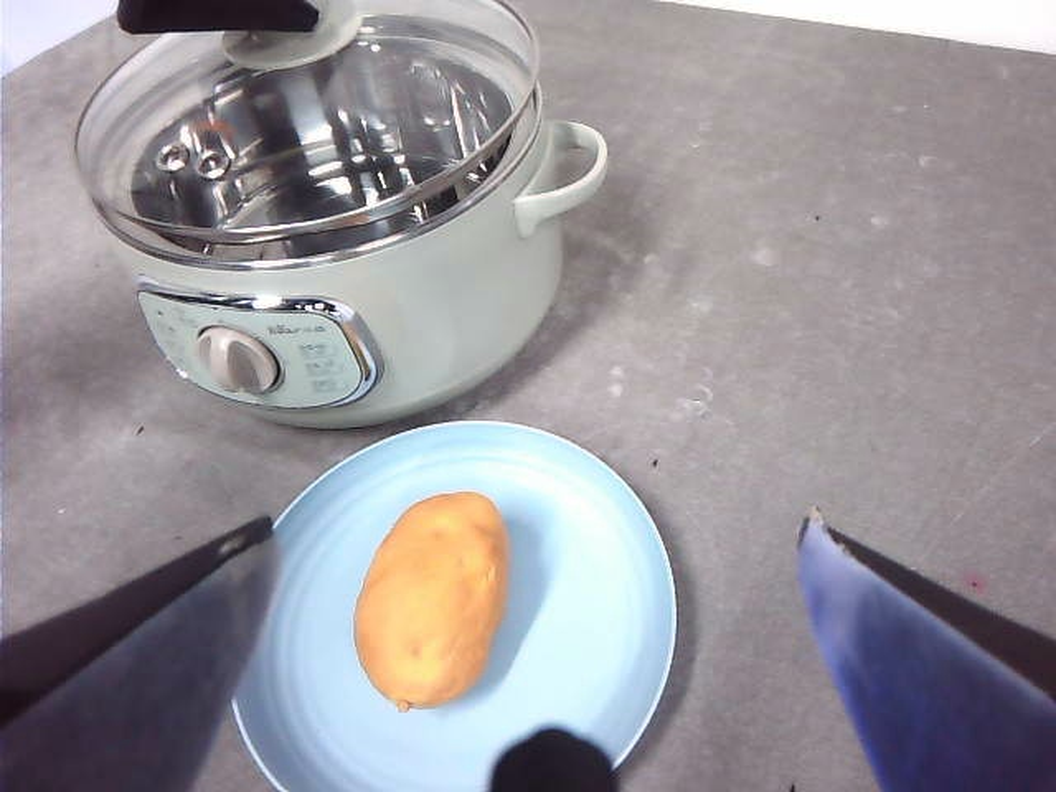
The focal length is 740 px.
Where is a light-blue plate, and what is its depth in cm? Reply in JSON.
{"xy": [584, 639], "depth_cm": 34.2}
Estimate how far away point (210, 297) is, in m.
0.34
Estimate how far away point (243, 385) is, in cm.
36.5
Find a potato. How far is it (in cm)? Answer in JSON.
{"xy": [431, 603], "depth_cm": 30.0}
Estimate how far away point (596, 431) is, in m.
0.42
